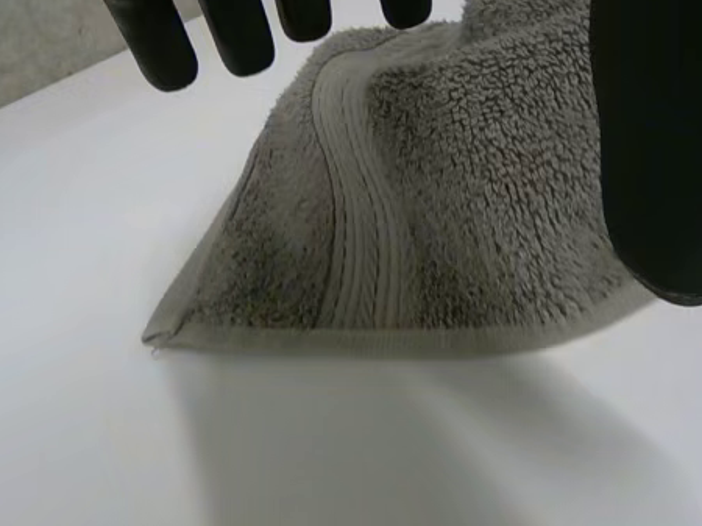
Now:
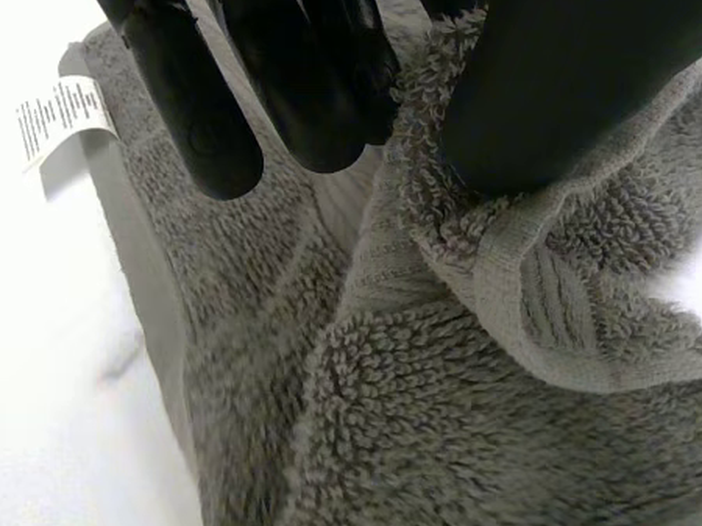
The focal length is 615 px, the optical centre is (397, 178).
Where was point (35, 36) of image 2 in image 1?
[29, 236]
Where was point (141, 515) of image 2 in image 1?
out of view
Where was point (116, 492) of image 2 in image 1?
out of view
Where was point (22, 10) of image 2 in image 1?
[29, 201]
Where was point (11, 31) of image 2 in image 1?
[8, 225]
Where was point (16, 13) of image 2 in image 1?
[21, 203]
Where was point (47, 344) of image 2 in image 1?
out of view
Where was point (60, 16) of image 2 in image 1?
[63, 216]
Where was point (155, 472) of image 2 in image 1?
out of view
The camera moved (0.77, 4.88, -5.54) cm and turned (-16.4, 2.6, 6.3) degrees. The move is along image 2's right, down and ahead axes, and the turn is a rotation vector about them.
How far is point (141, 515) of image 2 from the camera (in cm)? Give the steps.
Same point in image 1: out of view, so can't triangulate
Depth ≈ 16.3 cm
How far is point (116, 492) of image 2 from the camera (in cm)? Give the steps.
Same point in image 1: out of view, so can't triangulate
Depth ≈ 17.0 cm
